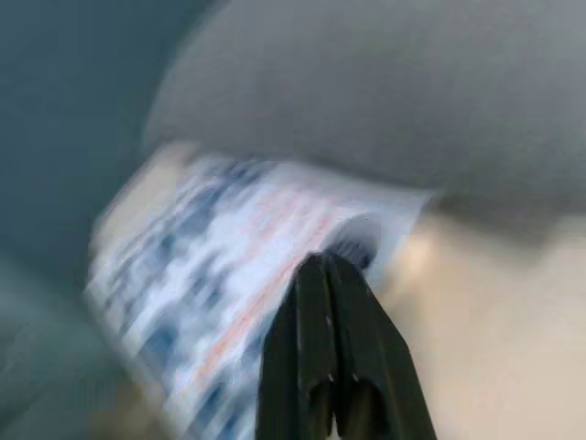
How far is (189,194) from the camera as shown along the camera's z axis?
0.266 m

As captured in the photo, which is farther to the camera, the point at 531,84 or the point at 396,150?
the point at 396,150

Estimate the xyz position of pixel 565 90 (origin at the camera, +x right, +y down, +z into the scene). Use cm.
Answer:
(7.5, -3.5, 10.1)

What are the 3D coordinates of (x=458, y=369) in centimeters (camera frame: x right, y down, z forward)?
(5.4, 5.0, 12.1)

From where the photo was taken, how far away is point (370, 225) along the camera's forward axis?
0.551ft

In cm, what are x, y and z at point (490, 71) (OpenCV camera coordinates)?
(6.0, -4.4, 11.2)

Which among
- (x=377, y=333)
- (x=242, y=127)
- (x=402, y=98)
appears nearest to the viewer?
(x=377, y=333)

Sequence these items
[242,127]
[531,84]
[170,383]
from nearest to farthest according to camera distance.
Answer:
[531,84]
[170,383]
[242,127]

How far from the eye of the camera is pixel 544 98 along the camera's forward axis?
10.4 cm

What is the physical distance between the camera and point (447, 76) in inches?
4.75

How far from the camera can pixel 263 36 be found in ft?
0.577

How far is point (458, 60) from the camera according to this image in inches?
4.65

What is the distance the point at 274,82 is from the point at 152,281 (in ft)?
0.441

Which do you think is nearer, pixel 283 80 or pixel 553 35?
pixel 553 35

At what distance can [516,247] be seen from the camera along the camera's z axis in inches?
5.49

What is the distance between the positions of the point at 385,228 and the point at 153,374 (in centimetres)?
13.1

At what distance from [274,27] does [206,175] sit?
0.420 feet

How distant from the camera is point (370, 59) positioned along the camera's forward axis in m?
0.140

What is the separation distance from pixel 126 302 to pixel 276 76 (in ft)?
0.512

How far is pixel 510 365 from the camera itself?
11.6cm

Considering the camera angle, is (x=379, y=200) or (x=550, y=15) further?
(x=379, y=200)

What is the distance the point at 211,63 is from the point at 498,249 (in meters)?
0.168

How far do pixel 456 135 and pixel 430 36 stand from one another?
3.4cm
